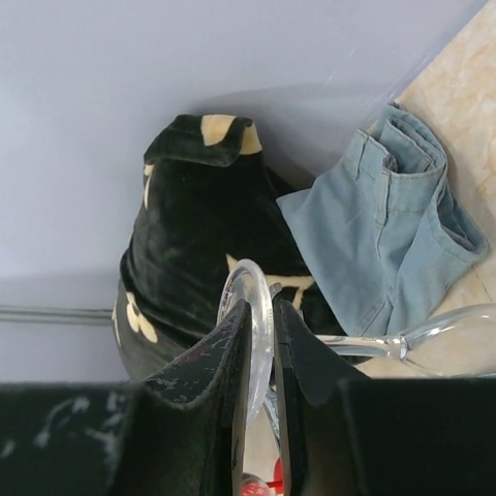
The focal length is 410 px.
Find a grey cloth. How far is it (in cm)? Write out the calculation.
Position in the image: (385, 238)
Edge pixels: (309, 267), (449, 189)
Span in pixels = √((449 − 309)² + (267 − 189)²) = 160 px
Actual span ≈ 17.4 cm
Distance from the camera = focal length × actual span ÷ span in pixels = 410 × 17.4 ÷ 160 = 44.6 cm
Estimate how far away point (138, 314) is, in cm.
62.0
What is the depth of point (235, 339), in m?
0.106
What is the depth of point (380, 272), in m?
0.448
